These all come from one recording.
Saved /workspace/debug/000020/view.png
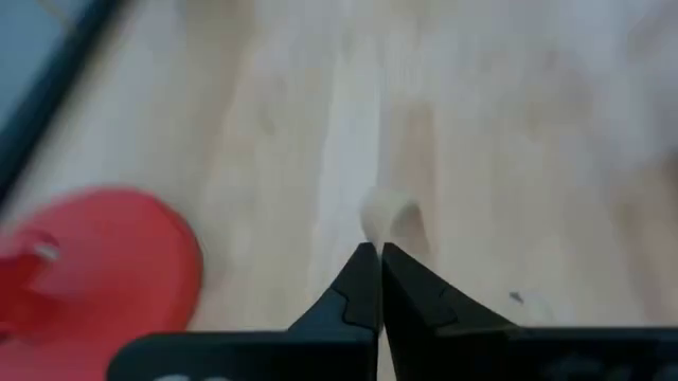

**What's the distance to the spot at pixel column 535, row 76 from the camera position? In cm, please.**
29.8 centimetres

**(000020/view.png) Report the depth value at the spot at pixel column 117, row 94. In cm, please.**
30.6 centimetres

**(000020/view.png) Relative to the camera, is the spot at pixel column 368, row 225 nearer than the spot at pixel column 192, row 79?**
yes

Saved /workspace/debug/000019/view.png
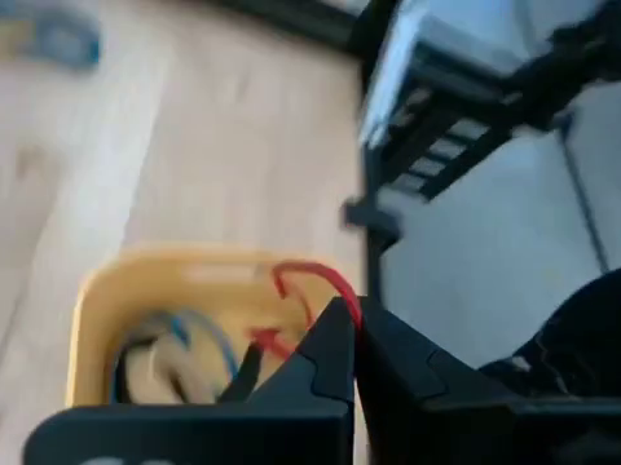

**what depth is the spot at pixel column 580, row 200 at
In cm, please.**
205.1 centimetres

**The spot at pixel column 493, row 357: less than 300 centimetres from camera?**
yes

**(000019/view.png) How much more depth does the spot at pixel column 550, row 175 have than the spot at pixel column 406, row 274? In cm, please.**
62.4 centimetres

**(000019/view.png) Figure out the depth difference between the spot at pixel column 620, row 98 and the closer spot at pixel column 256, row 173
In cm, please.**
243.7 centimetres

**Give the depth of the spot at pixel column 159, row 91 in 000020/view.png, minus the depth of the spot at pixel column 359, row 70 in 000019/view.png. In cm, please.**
-16.2 centimetres

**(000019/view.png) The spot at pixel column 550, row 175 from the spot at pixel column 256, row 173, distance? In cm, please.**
210.2 centimetres

